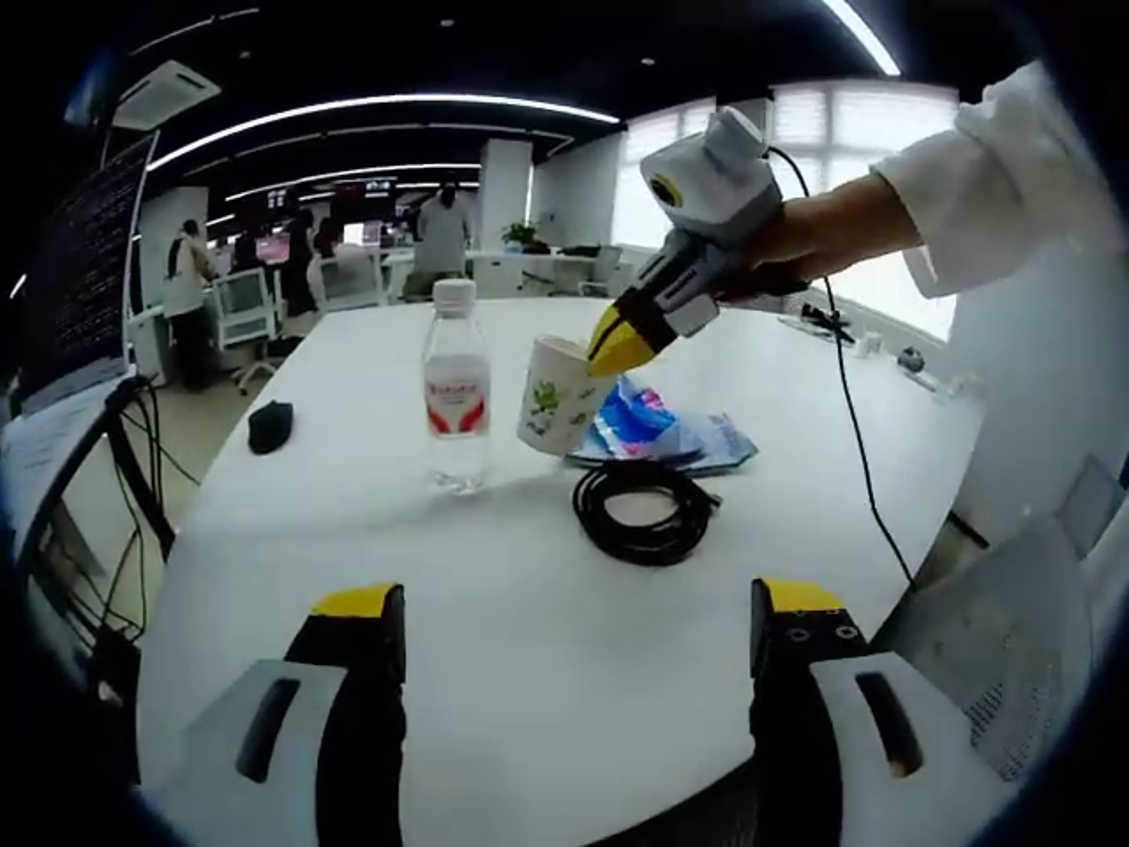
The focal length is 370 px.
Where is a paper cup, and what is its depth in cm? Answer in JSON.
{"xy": [561, 401], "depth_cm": 28.0}
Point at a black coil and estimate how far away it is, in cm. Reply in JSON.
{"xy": [653, 546], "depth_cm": 27.1}
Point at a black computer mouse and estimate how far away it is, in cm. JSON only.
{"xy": [269, 424], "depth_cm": 32.0}
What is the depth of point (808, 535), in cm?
29.1
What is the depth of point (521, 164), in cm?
501.5
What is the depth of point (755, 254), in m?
0.199
